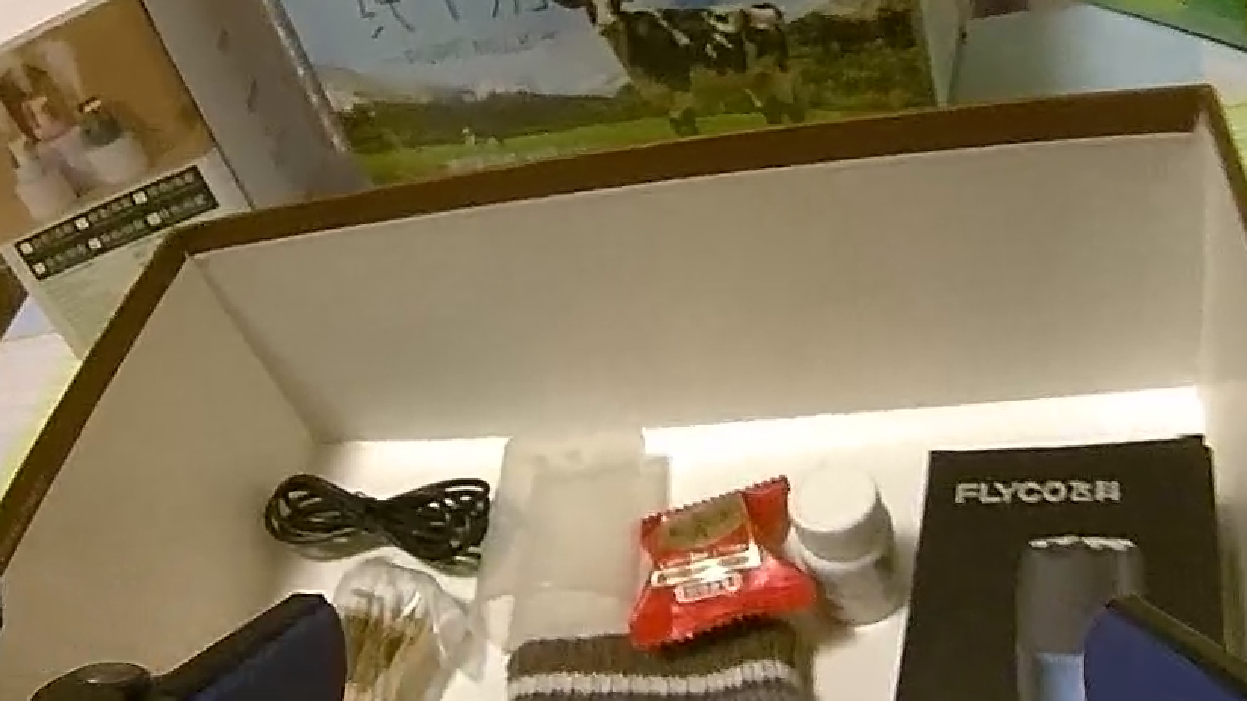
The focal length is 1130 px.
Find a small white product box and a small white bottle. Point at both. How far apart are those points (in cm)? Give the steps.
Small white product box: at (70, 137), depth ≈ 43.3 cm
Small white bottle: at (849, 538), depth ≈ 29.7 cm
Difference across the image ≈ 34.8 cm
Depth difference = 43.3 - 29.7 = 13.6 cm
Distance = √(difference across the image² + depth difference²) = √(34.8² + 13.6²) = 37.4 cm
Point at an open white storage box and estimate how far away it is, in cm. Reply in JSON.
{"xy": [721, 273], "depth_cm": 34.4}
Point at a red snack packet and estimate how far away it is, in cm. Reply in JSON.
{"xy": [713, 576], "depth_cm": 31.2}
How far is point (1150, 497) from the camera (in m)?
0.275
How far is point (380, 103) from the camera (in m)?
0.490
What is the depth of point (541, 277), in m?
0.355
